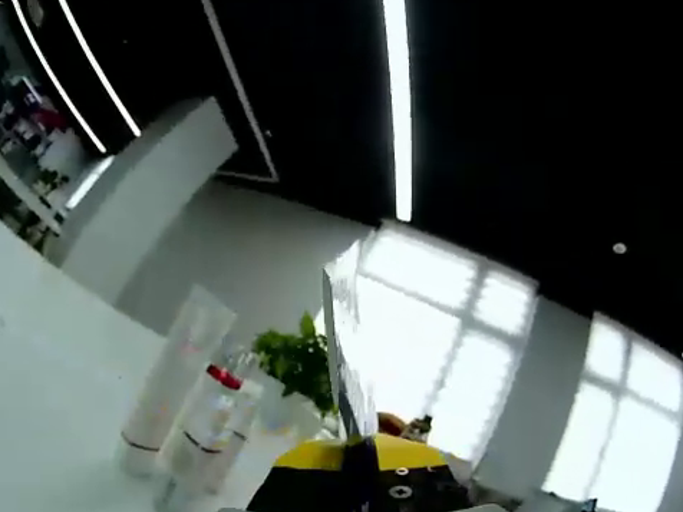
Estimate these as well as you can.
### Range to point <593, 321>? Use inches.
82.9 inches

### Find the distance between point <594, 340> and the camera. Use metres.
2.003 metres

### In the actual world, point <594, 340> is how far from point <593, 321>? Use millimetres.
193 millimetres

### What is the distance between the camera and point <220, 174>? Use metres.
3.769 metres

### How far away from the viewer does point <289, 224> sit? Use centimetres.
312.8 centimetres

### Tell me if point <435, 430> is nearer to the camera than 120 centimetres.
no

